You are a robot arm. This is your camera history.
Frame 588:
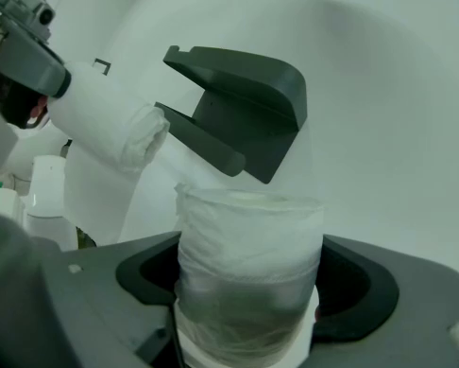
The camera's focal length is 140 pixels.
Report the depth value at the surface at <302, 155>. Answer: Approx. 147 millimeters.
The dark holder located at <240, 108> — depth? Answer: Approx. 177 millimeters.
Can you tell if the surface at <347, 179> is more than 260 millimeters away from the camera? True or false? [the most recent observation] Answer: False.
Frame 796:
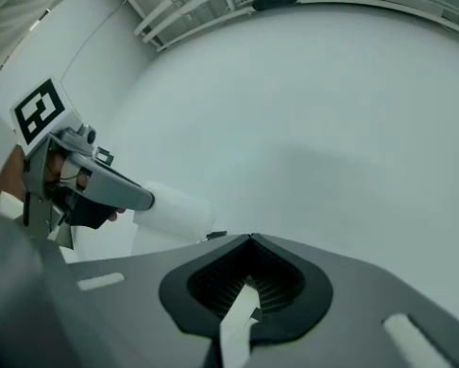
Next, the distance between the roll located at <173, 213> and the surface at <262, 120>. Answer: Approx. 329 millimeters.
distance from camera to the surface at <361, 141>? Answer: Approx. 229 millimeters.
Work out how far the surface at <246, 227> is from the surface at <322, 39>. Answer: Approx. 820 millimeters.
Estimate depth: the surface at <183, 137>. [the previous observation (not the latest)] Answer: Approx. 125 millimeters.
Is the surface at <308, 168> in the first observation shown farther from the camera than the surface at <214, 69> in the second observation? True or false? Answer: False.
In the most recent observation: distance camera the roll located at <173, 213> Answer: Approx. 178 millimeters.
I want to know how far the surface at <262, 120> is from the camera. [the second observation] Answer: Approx. 366 millimeters.
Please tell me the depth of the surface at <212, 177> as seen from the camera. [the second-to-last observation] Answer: Approx. 210 millimeters.
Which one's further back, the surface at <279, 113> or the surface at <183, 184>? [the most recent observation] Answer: The surface at <183, 184>.
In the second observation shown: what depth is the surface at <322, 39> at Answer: Approx. 359 millimeters.
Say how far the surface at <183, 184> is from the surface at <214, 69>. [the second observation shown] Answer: Approx. 611 millimeters.
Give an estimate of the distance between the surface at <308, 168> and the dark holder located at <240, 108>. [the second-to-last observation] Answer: Approx. 119 millimeters.
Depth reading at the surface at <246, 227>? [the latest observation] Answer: Approx. 305 millimeters.
